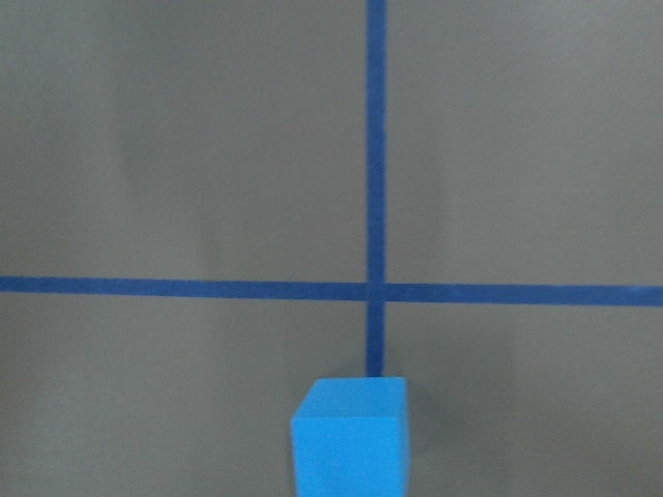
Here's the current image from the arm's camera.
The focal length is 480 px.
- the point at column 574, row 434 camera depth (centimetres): 25.1
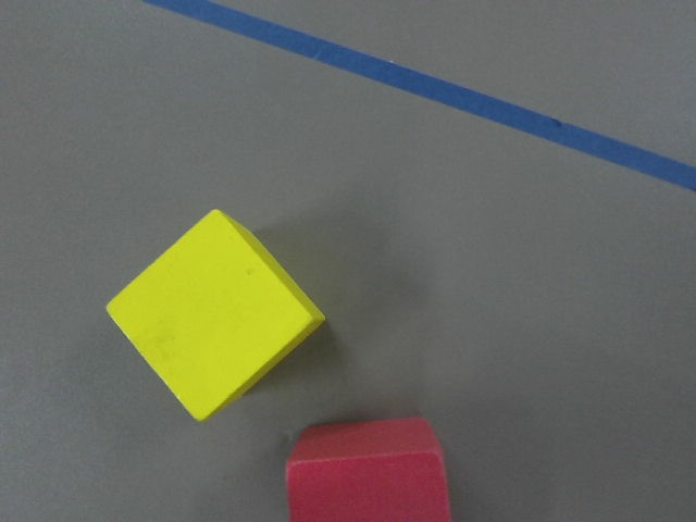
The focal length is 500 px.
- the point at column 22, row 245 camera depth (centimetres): 22.1
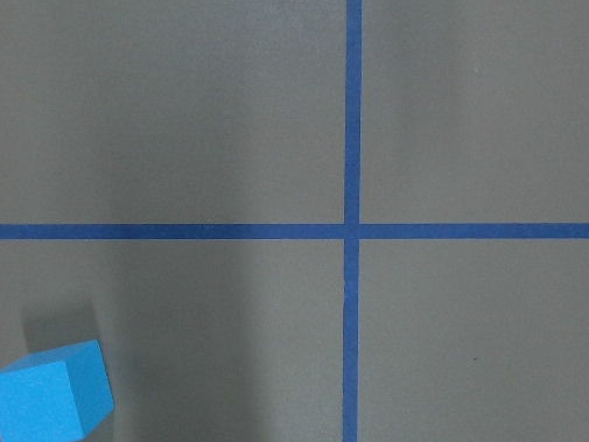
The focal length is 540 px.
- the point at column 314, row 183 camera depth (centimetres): 35.3
